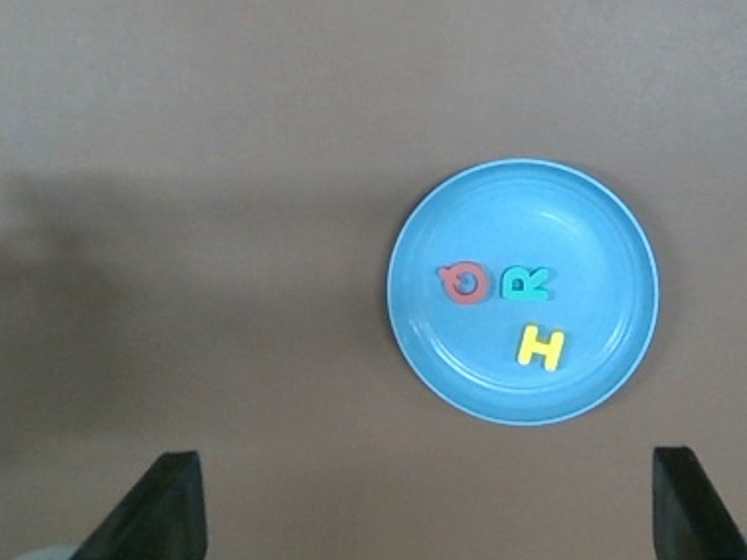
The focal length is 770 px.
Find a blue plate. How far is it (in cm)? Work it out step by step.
Pixel: (522, 268)
Edge pixels: (388, 292), (657, 292)
Apparent size = 657 - 388 = 269 px
Real size ~ 19.7 cm
Depth = focal length * real size / apparent size = 770 * 19.7 / 269 = 56.4 cm
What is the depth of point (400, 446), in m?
0.60
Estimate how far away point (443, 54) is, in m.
0.57
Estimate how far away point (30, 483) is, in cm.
63.3
